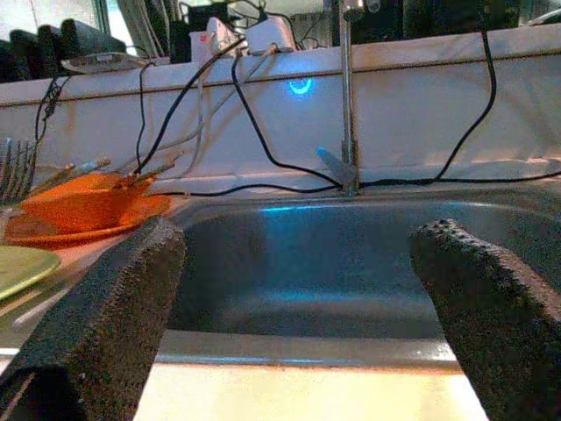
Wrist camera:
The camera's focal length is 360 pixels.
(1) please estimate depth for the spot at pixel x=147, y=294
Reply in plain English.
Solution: I'd say 7.8 centimetres.
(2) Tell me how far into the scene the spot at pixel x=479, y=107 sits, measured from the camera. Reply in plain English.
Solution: Close to 53.0 centimetres.
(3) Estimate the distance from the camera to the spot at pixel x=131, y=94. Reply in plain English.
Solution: It's 62.1 centimetres away.
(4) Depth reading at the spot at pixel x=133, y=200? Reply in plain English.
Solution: Its depth is about 47.8 centimetres.
